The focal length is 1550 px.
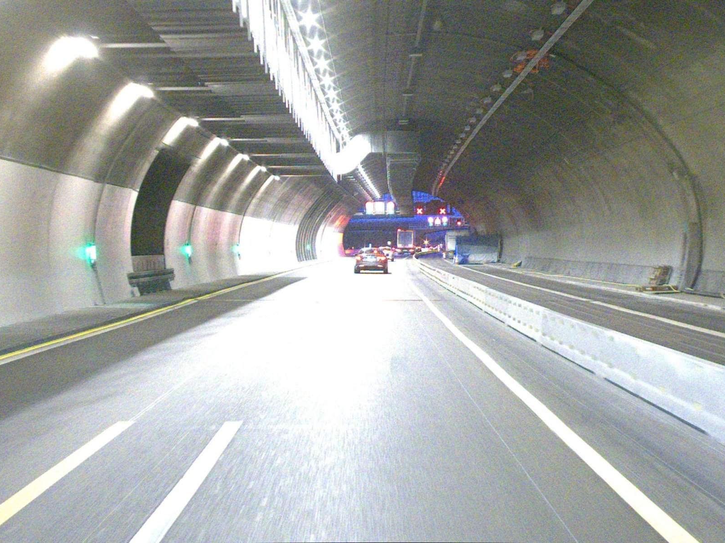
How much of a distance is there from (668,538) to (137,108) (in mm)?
28495

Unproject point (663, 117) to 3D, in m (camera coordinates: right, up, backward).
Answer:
(8.97, 4.58, -46.24)

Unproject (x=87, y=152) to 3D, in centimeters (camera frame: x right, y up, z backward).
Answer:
(-589, 254, -3331)

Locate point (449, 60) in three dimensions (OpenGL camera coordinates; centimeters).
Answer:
(316, 760, -5628)

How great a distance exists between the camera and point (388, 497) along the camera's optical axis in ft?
30.6

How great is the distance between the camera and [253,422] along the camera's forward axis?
13.4 metres

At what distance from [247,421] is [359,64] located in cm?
4197

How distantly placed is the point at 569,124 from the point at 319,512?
5409 cm

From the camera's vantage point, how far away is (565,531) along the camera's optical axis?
27.0 feet

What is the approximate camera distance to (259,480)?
9.90 metres

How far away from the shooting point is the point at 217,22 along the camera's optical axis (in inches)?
989

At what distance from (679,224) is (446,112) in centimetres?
2684

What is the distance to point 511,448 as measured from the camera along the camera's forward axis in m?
11.6

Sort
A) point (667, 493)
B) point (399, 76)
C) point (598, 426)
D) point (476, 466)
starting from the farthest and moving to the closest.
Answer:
point (399, 76)
point (598, 426)
point (476, 466)
point (667, 493)

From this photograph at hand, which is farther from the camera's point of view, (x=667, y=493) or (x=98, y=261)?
(x=98, y=261)

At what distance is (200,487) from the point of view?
966cm

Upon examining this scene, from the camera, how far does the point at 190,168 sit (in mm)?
51178

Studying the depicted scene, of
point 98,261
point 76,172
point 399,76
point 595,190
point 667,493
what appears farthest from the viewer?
point 595,190

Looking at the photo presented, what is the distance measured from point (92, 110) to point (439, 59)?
26025mm

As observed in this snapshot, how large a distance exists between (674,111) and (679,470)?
117 ft

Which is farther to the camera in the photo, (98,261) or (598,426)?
(98,261)

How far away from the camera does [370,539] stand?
26.5 ft
